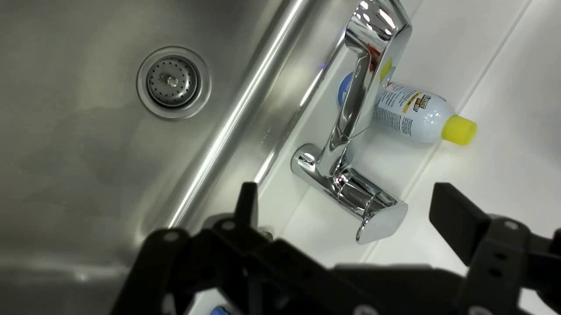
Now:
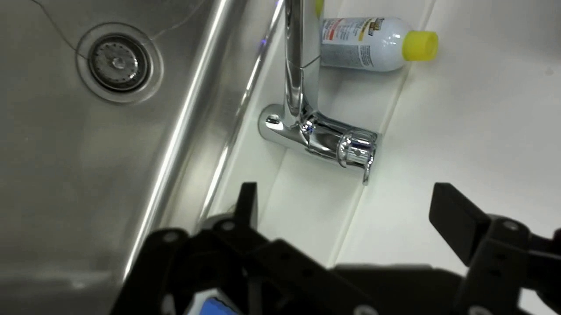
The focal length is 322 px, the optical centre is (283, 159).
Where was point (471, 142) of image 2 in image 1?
hidden
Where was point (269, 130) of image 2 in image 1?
[299, 167]
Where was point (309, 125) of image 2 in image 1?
[343, 179]
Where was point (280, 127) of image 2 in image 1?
[312, 168]
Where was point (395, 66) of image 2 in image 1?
[431, 140]
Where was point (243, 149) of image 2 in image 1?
[275, 179]
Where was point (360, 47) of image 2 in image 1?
[403, 118]
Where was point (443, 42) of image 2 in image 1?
[479, 126]
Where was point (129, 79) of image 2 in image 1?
[177, 96]
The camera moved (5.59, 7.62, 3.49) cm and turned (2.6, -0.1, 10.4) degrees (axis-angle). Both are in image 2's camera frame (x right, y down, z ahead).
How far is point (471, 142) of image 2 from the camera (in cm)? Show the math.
In image 1: hidden, so can't triangulate
Depth by eye ≈ 37.3 cm
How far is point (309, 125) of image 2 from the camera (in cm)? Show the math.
In image 1: (343, 179)
Lens distortion: small
Corrected for the turn = (343, 179) rotated by (-2.6, 0.1, -10.4) degrees = (348, 182)
Parallax in y = 182 − 125 = 57 px
Pixels from centre = 182 − 159 = 23 px
Depth = (focal length × move down − pixels from centre × move ahead) ÷ parallax = (322 × 7.62 − 23 × 3.49) ÷ 57 = (2453.64 − 80.27) ÷ 57 = 2373.37 ÷ 57 = 41.6 cm
